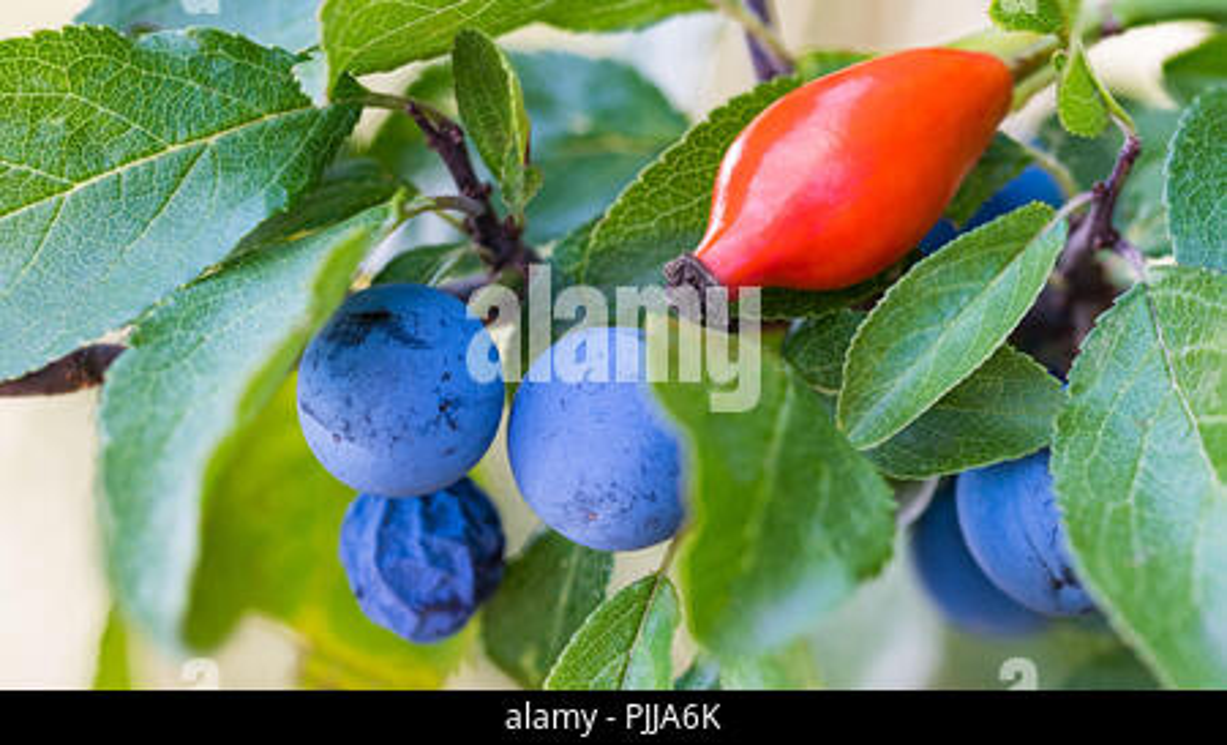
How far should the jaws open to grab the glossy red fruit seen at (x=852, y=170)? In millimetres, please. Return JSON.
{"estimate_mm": 11}
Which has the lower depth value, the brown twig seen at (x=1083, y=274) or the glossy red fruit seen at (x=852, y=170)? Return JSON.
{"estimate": "glossy red fruit"}
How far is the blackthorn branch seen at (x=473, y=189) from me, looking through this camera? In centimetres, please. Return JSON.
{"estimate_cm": 11.9}
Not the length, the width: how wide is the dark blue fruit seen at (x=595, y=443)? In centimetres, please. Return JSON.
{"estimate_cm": 1.3}
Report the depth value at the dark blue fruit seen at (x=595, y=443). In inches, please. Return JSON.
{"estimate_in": 4.2}
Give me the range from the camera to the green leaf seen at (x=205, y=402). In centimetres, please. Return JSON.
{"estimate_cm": 9.2}
